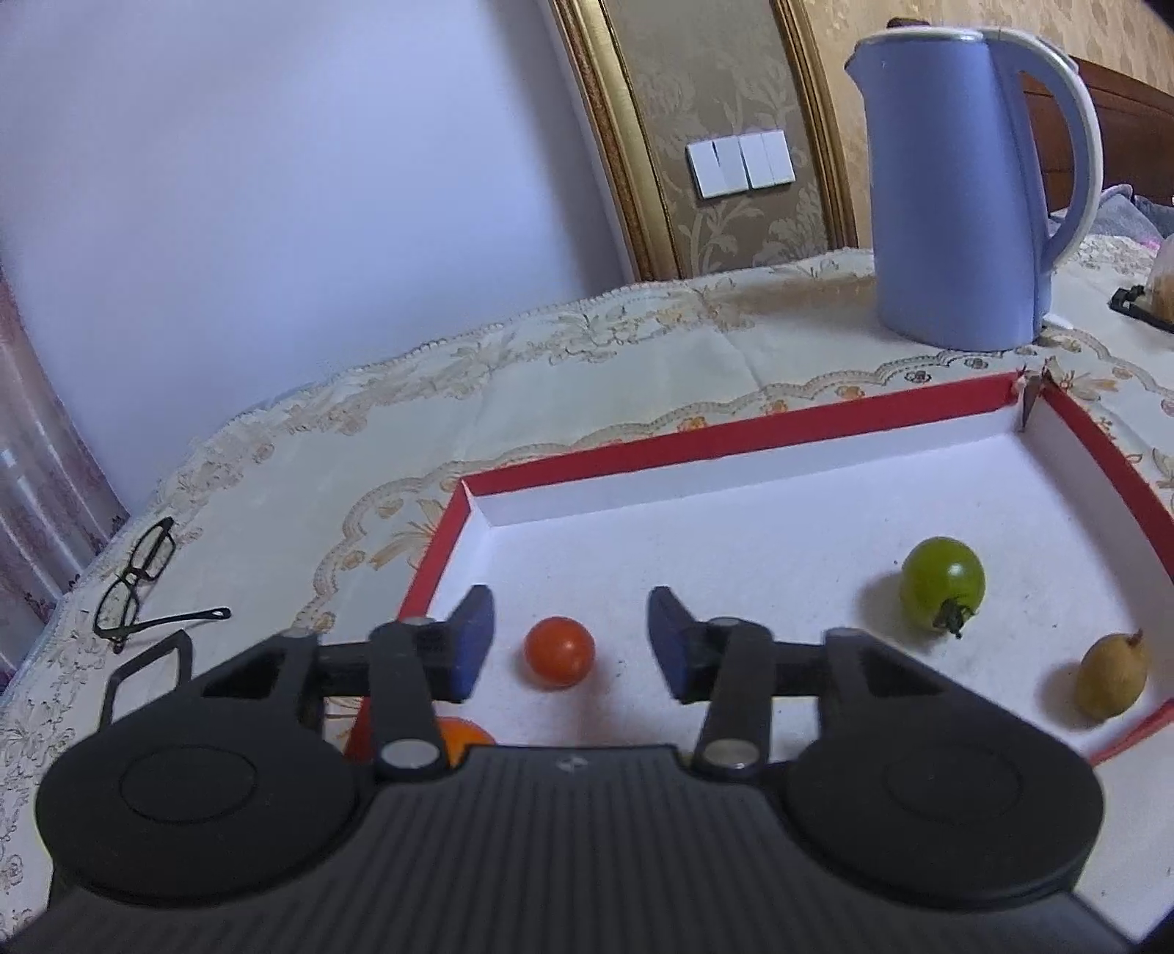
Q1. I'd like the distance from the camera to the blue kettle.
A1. Approximately 11.1 inches.

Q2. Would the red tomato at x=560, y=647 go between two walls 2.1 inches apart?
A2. yep

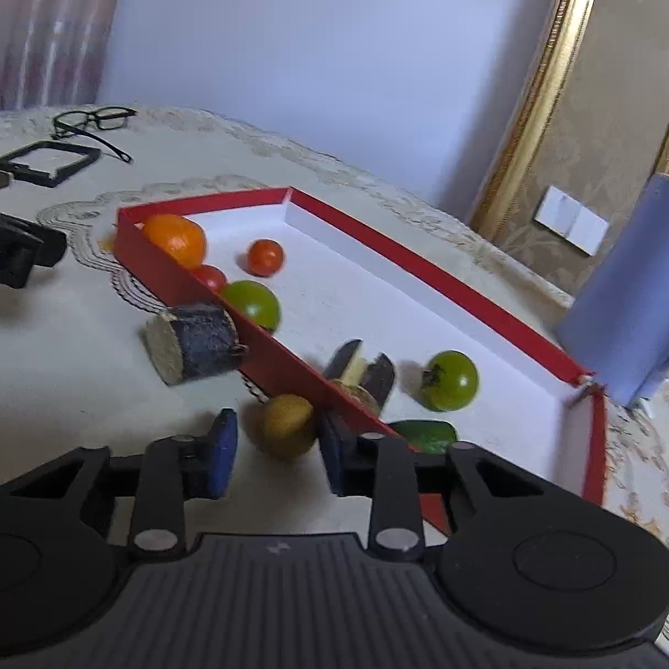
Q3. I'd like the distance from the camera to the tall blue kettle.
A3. Approximately 11.7 inches.

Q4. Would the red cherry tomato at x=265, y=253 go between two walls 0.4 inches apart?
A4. nope

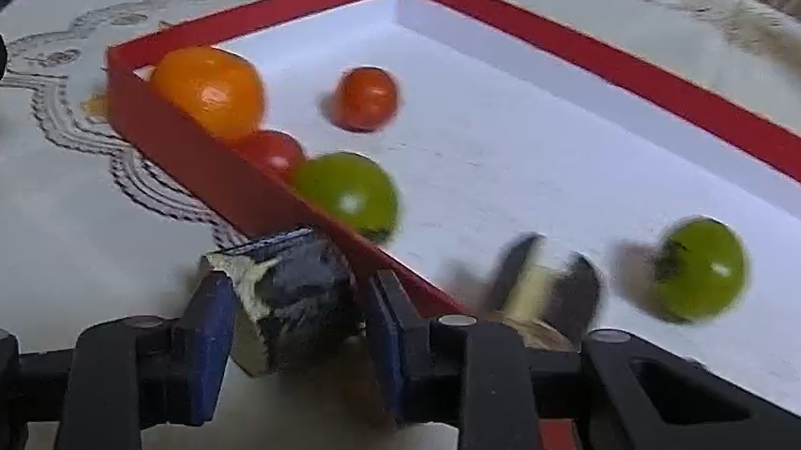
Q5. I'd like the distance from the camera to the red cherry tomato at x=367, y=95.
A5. Approximately 10.9 inches.

